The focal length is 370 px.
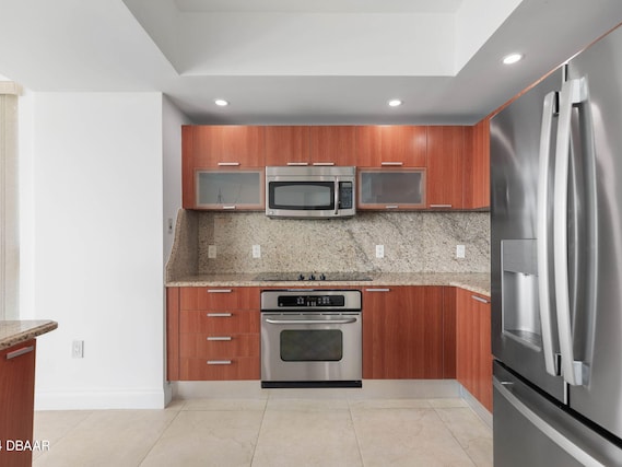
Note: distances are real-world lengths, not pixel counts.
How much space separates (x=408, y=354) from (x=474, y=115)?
6.58 feet

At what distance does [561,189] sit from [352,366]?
6.94ft

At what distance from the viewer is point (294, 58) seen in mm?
2328

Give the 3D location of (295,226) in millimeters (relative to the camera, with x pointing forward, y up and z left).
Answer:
(3311, 59, 136)

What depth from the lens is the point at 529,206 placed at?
3.70 ft

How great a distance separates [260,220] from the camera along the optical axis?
3296 mm

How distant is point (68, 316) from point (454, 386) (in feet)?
9.34

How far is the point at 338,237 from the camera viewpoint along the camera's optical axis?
3.30 meters

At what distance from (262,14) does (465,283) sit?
221 cm

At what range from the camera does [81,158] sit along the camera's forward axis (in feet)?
8.62

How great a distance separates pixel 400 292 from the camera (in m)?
2.71

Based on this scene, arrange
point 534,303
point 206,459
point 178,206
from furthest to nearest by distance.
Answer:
point 178,206 > point 206,459 > point 534,303

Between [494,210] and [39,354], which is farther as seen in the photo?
[39,354]

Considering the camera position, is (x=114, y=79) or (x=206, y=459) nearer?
(x=206, y=459)

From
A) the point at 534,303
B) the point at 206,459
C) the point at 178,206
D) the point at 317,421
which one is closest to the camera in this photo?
the point at 534,303

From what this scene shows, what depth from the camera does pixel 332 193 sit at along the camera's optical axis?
2.95 meters

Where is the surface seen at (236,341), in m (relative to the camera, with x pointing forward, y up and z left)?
(2.69, -0.79, 0.54)

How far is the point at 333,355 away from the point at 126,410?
1.50m

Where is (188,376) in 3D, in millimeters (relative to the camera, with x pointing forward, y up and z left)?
(2687, -1041, 889)

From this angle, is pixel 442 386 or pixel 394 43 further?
pixel 442 386

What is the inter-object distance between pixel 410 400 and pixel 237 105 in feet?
8.46

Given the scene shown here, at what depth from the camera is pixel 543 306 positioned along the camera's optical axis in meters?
0.99

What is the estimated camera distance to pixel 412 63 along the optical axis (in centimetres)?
232
